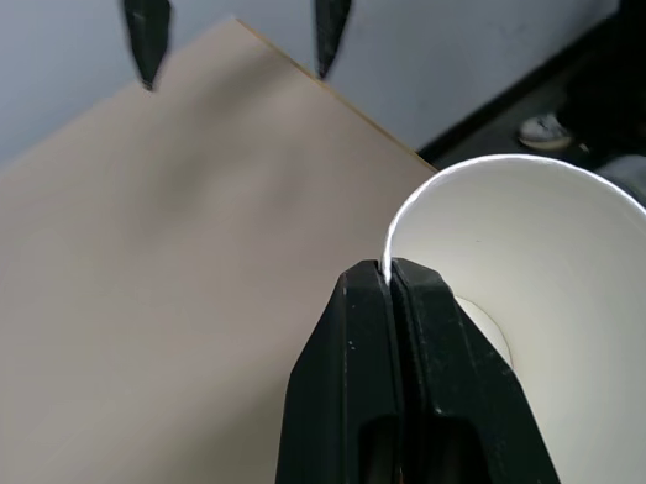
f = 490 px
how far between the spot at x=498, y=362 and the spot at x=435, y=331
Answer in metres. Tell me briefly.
The spot at x=498, y=362 and the spot at x=435, y=331 are 0.009 metres apart.
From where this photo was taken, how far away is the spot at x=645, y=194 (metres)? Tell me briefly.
From the lens, the spot at x=645, y=194 is about 0.435 metres away.
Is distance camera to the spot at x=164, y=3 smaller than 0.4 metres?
Yes.
